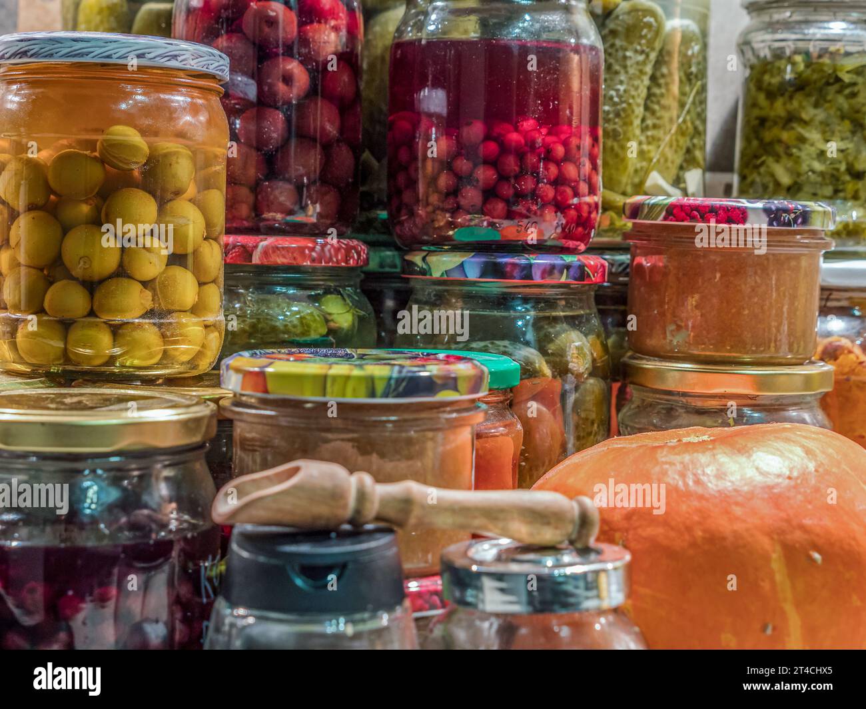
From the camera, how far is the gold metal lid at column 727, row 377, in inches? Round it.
Approximately 27 inches

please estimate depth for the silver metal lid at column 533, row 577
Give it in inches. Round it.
Approximately 19 inches

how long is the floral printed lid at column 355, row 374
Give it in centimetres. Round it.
Approximately 8 centimetres

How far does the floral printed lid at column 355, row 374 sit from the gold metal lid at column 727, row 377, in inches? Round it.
Approximately 9 inches

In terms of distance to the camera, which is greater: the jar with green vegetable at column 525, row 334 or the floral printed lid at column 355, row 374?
The jar with green vegetable

